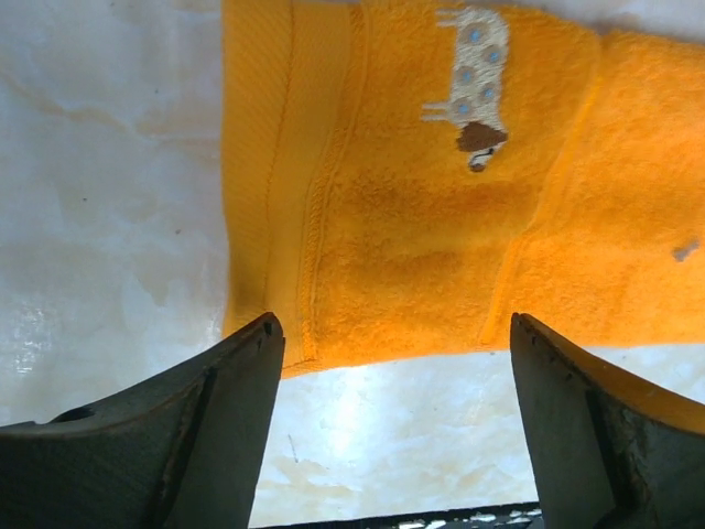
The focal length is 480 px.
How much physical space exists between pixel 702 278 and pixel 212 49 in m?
0.205

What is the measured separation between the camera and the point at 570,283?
0.590 ft

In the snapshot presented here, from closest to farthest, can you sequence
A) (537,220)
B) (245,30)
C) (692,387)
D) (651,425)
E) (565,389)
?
(651,425), (565,389), (245,30), (537,220), (692,387)

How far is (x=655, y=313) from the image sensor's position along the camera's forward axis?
0.198 meters

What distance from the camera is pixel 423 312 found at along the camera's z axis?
176mm

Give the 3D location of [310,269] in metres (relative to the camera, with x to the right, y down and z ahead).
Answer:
(-0.014, 0.002, 0.159)

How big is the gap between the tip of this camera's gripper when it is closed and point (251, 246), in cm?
5.1

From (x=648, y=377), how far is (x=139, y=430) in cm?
25.1

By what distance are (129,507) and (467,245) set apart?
125 millimetres

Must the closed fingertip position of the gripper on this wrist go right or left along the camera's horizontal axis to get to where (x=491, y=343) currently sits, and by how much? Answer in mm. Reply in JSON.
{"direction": "right", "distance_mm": 44}

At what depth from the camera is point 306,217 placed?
14.9 cm

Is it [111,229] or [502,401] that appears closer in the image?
[111,229]

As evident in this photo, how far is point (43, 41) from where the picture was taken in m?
0.116

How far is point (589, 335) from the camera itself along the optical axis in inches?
7.83

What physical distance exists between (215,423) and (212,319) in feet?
0.238

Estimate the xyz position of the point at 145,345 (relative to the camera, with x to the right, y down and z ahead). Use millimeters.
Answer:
(-69, 27, 167)

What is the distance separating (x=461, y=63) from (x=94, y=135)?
9.9 centimetres

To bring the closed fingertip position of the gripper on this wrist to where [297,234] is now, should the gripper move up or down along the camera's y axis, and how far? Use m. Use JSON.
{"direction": "up", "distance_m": 0.029}

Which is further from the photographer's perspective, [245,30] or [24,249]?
[24,249]

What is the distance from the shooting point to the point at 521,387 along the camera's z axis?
13.3cm

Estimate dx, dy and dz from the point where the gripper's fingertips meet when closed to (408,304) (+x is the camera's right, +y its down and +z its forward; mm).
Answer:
(7, -5, 24)

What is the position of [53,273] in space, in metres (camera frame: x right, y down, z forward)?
(-0.087, 0.003, 0.147)

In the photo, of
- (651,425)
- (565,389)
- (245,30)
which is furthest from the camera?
(245,30)

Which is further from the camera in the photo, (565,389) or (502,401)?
(502,401)

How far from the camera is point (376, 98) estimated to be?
13.2cm

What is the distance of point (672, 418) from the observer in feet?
0.221

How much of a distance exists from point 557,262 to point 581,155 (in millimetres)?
43
